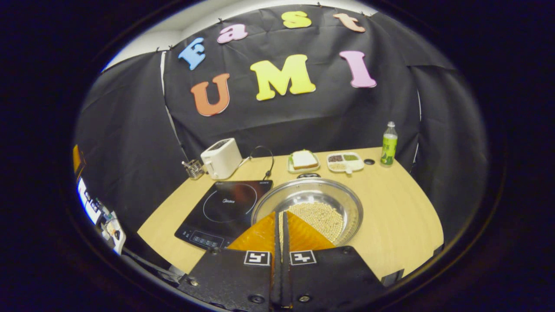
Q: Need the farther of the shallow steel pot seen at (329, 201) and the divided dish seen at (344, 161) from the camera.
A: The divided dish.
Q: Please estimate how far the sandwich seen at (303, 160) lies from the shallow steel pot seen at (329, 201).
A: About 28.2 centimetres.
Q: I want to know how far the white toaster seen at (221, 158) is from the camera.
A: About 59.9 centimetres.
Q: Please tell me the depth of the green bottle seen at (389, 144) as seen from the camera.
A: About 43.0 centimetres.
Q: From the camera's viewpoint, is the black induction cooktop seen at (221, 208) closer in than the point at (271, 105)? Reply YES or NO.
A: YES.
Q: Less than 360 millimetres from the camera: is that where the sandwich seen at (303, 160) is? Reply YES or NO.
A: NO.
